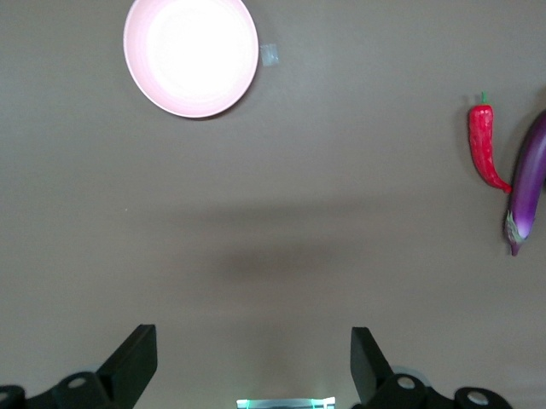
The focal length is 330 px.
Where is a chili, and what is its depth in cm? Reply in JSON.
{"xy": [484, 144], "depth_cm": 51.6}
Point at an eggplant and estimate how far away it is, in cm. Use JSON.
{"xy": [529, 183], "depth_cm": 52.3}
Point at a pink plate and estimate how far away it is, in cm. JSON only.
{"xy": [191, 53], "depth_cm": 50.1}
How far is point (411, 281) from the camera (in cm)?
58.7
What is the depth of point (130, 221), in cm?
56.4
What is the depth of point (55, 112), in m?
0.52
